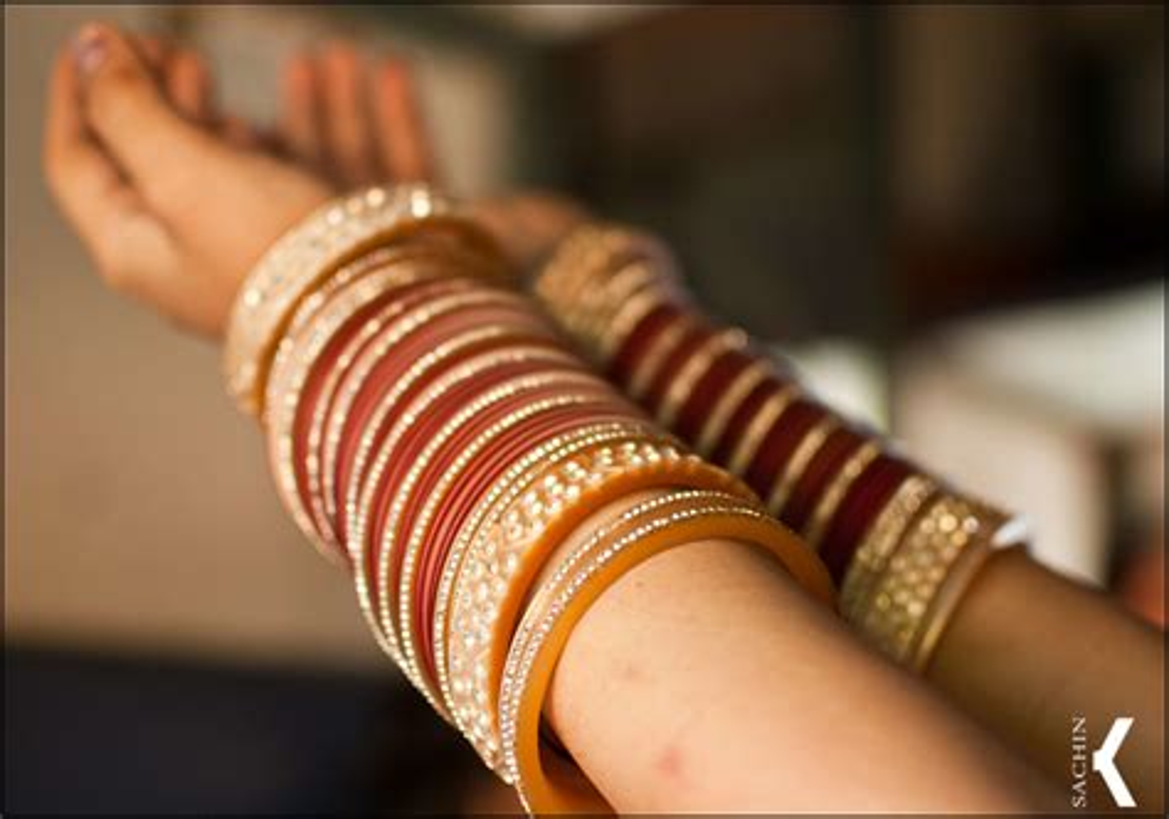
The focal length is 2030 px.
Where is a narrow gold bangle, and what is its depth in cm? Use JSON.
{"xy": [442, 487], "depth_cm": 40.1}
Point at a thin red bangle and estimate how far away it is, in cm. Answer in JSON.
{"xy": [479, 489], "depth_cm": 39.4}
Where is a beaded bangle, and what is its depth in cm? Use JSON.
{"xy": [580, 595], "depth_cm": 37.0}
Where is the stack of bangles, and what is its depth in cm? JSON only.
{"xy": [778, 442], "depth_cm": 50.6}
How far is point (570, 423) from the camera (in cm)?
39.8
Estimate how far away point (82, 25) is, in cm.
52.2
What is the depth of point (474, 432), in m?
0.404
